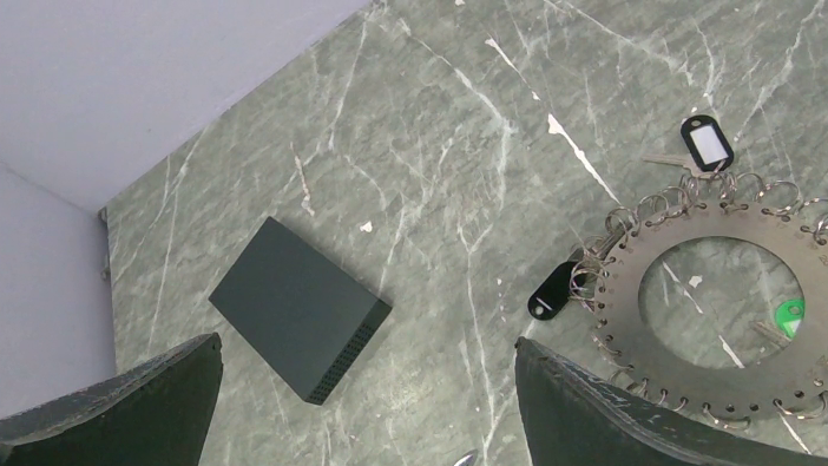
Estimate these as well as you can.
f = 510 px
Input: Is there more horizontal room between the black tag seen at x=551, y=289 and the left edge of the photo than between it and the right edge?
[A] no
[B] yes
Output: [B] yes
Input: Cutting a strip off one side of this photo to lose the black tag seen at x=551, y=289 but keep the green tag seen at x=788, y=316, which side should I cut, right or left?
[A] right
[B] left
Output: [B] left
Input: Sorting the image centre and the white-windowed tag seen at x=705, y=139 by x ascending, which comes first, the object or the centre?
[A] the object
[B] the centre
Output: [B] the centre
